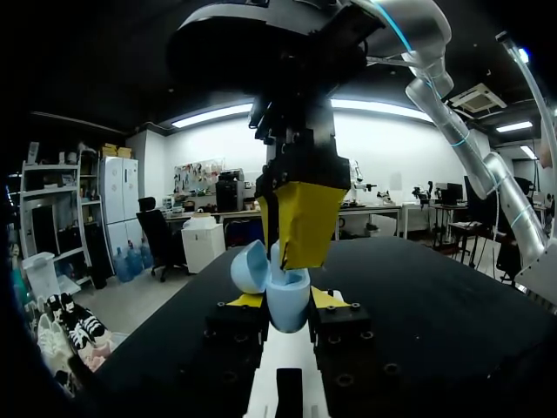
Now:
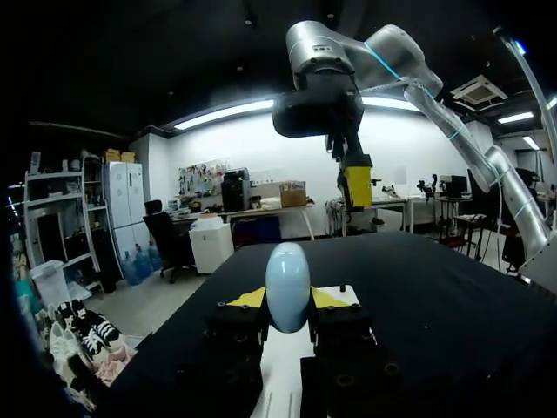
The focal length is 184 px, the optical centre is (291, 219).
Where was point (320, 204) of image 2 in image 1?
hidden
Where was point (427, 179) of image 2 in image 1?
[423, 186]
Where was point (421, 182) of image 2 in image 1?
[417, 189]
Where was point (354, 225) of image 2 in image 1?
[347, 230]
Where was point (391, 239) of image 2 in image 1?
[385, 245]
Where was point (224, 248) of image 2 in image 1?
[216, 248]
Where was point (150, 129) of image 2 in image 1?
[148, 125]
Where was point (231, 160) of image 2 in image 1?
[226, 160]
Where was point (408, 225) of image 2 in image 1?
[402, 232]
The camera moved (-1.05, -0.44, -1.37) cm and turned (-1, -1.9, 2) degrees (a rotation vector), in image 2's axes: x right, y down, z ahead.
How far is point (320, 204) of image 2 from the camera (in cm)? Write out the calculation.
In image 1: hidden, so can't triangulate
Depth by eye ≈ 308.5 cm
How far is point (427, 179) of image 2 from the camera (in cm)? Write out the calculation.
In image 1: (423, 186)
Lens distortion: too large to triangulate
Depth by eye ≈ 257.0 cm
